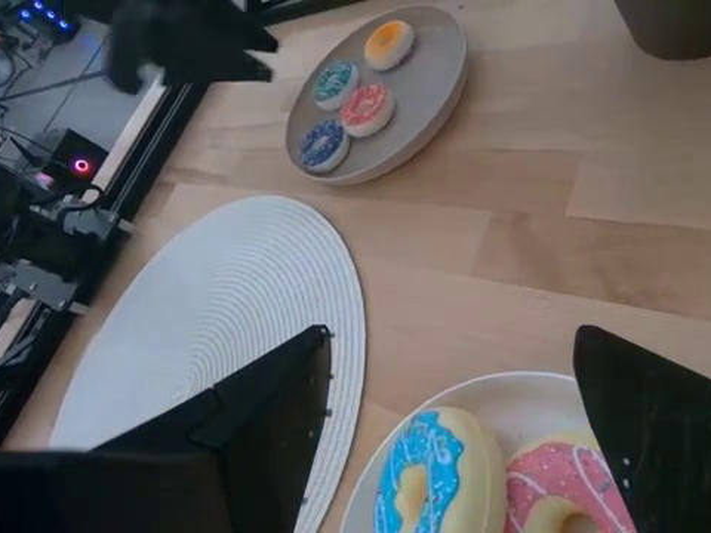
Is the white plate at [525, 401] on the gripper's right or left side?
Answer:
Right, as far as I can tell.
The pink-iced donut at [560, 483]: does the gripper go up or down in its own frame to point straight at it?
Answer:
It's down.
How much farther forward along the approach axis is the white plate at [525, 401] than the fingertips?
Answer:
10.3cm from the fingertips.
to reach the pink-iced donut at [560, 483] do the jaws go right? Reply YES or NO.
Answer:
YES
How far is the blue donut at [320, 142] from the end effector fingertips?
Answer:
roughly 35.2cm
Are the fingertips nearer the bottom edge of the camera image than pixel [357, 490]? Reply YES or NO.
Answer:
NO.
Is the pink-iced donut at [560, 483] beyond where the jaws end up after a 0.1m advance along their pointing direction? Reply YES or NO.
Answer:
NO
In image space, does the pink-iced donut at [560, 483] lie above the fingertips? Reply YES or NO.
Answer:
NO.
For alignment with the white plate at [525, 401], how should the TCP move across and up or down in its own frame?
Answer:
You'd move 4.1cm right and 9.1cm down.
